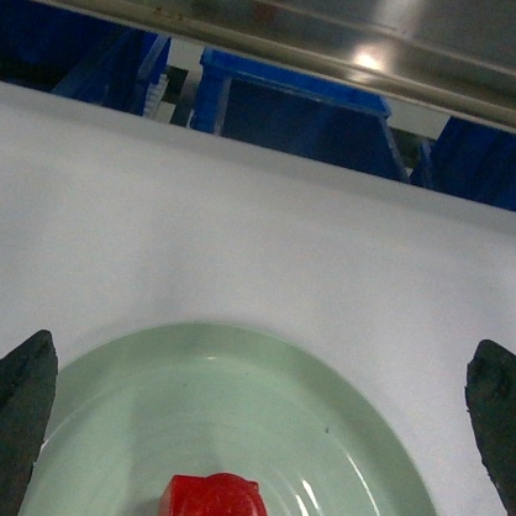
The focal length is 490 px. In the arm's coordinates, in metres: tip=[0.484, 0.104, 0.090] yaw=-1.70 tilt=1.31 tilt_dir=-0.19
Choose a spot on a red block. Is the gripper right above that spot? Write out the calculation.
Red block: at (214, 501)
Where the gripper would land: (196, 474)
Error right in the picture: about 0.005 m
Error up in the picture: about -0.008 m
Picture right, in the arm's axes = (cos(yaw), sin(yaw)) = (cos(-1.70), sin(-1.70)) = (-0.129, -0.992)
Picture up, in the arm's axes = (-sin(yaw), cos(yaw)) = (0.992, -0.129)
Move = error right * picture right + error up * picture up = 0.005 * (-0.129, -0.992) + (-0.008) * (0.992, -0.129) = (-0.009, -0.004) m
New position = tip + move = (0.484, 0.104) + (-0.009, -0.004) = (0.475, 0.100) m
Length of the move = sqrt((-0.009)^2 + (-0.004)^2) = 0.010 m
Lined up (within 0.02 m)? 0.010 < 0.02, so yes
